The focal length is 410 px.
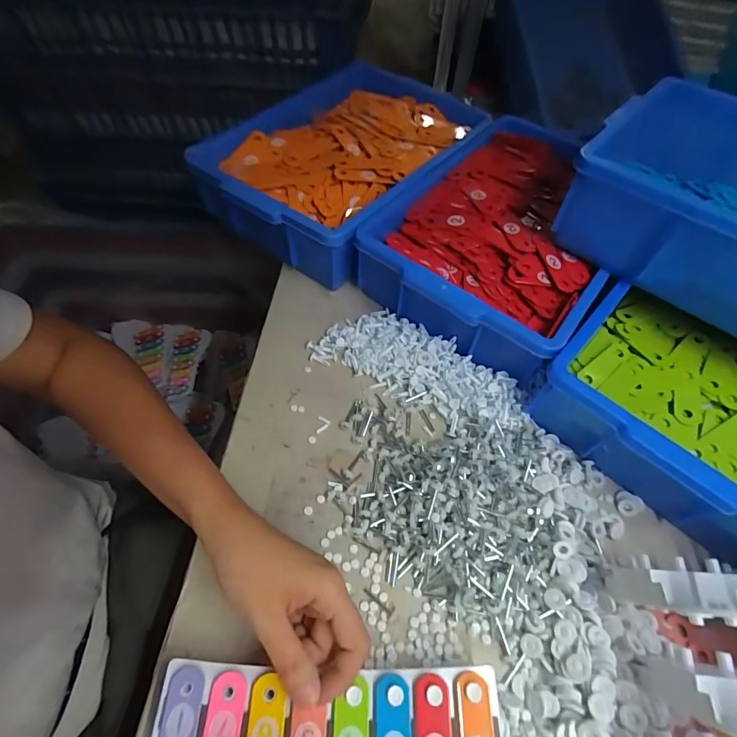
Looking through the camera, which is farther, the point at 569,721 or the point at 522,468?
the point at 522,468

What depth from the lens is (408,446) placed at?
0.410m

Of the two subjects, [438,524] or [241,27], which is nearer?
[438,524]

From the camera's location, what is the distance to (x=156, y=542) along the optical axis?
0.411 meters

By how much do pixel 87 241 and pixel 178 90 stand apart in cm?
44.9

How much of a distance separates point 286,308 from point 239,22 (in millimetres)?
574

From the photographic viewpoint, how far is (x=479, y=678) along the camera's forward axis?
279 mm

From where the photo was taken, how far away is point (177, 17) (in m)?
0.722

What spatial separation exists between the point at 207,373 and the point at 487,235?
3.000 feet

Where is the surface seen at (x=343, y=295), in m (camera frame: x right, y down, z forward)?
(-0.032, -0.092, 0.512)

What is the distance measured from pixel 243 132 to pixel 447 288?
36.2 centimetres

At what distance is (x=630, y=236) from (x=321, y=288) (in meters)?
0.339

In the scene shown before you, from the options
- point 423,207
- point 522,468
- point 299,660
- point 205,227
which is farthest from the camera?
point 205,227

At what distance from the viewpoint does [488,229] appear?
46.7cm

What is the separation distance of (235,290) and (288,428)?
2.562ft

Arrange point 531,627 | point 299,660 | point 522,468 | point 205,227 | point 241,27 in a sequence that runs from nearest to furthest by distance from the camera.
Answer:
point 299,660, point 531,627, point 522,468, point 241,27, point 205,227

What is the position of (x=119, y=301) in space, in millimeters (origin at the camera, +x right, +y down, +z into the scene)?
(-708, -191, 1153)

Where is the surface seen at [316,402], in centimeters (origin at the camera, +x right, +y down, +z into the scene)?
(-5.5, 3.6, 42.8)

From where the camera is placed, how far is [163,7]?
711 mm

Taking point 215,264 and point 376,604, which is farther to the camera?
point 215,264

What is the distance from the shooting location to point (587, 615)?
31.4 cm

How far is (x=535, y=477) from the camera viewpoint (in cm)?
38.1

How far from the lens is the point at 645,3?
0.784 m
